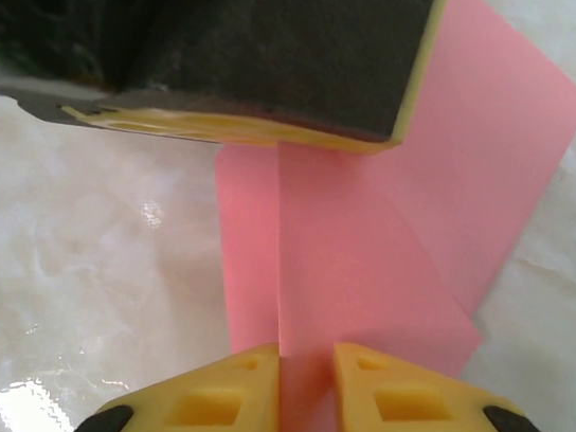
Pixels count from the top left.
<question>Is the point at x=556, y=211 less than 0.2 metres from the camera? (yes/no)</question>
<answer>Yes.</answer>
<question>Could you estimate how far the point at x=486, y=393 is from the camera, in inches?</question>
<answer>Approximately 2.6 inches.</answer>
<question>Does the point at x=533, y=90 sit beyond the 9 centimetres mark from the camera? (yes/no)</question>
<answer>Yes.</answer>
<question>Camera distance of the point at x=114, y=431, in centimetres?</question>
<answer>Approximately 6.0 centimetres.</answer>
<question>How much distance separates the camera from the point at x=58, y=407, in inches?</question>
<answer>Approximately 4.8 inches.</answer>
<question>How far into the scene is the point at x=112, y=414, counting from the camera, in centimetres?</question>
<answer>Approximately 6.4 centimetres.</answer>
